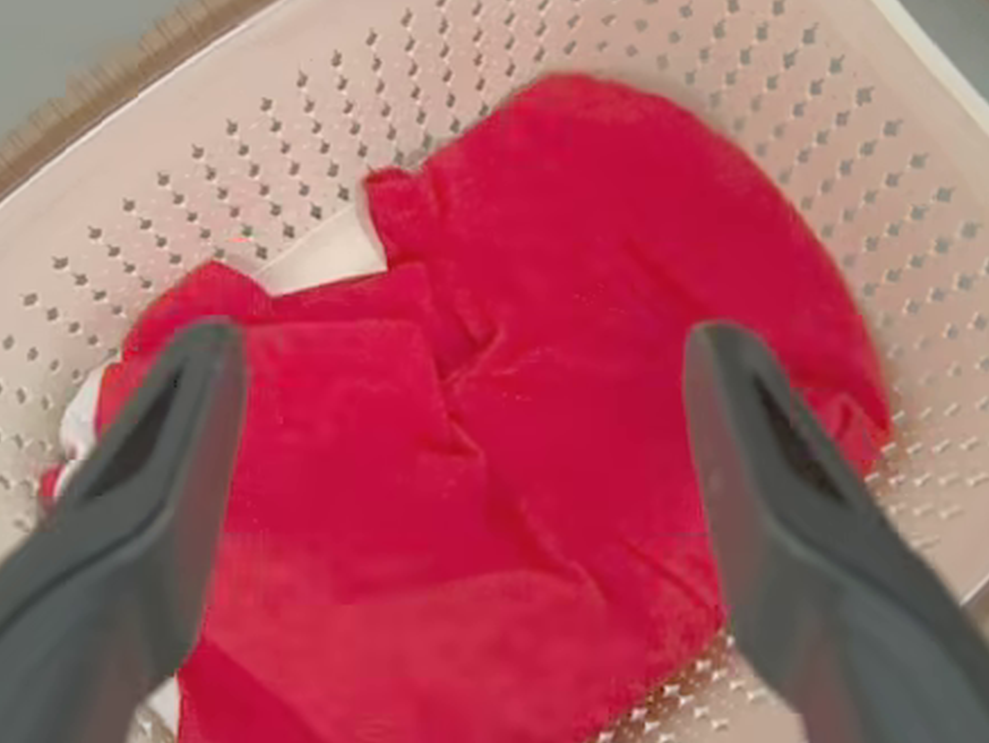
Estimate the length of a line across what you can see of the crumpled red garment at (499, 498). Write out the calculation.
Real size ~ 15.6 cm
Opposite edges: (377, 275), (621, 720)
Size in the image = sqrt((621 - 377)**2 + (720 - 275)**2) = 508 px
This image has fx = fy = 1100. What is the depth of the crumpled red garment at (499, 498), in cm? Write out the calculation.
Depth = focal length * real size / size in the image = 1100 * 15.6 / 508 = 33.8 cm
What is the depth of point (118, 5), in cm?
40.6
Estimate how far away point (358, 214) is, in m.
0.38
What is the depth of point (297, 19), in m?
0.28
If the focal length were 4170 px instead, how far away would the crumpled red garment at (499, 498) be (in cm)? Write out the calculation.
Depth = focal length * real size / size in the image = 4170 * 15.6 / 508 = 128.1 cm
